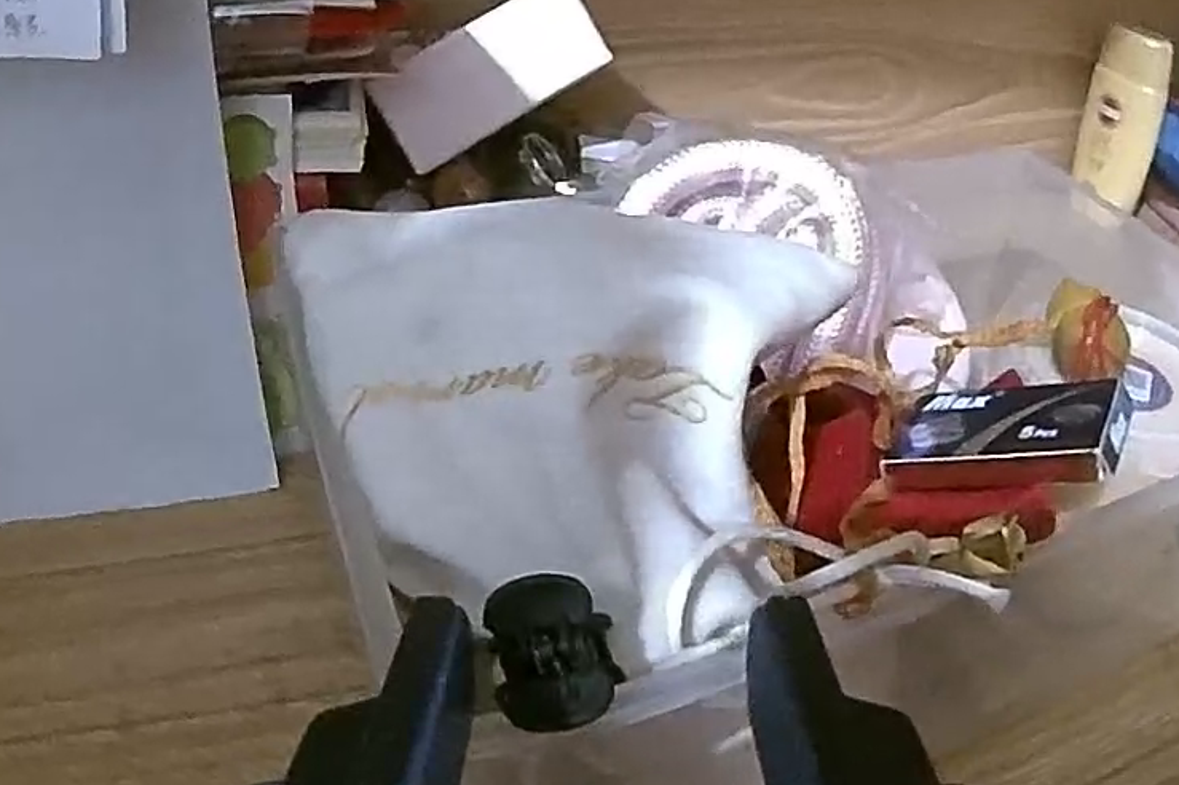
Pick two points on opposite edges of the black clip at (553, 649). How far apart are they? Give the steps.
Actual size ~ 2.2 cm
Edges: (540, 572), (568, 730)
Size in pixels = sqrt((568 - 540)**2 + (730 - 572)**2) = 160 px
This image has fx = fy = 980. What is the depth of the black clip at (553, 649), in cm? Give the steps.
Depth = focal length * actual size / size in pixels = 980 * 2.2 / 160 = 13.5 cm
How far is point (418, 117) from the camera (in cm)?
28.6
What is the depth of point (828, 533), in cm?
17.2
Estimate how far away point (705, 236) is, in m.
0.164
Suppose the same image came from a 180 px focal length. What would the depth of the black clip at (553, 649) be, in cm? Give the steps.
Depth = focal length * actual size / size in pixels = 180 * 2.2 / 160 = 2.5 cm
